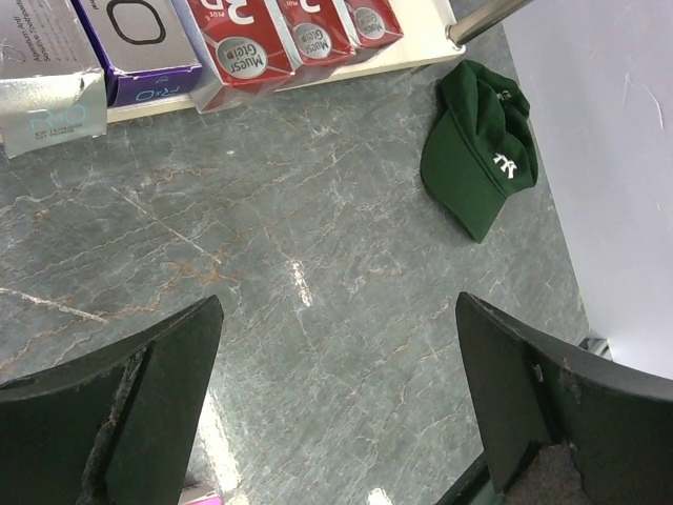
If the robot shifts sideways to the camera's left, does it go away from or toward the silver toothpaste box @ x=53, y=83?
toward
Swinging the camera to the right, is the dark green cloth @ x=480, y=160 lost from view earlier or later than the middle of the current shot?
later
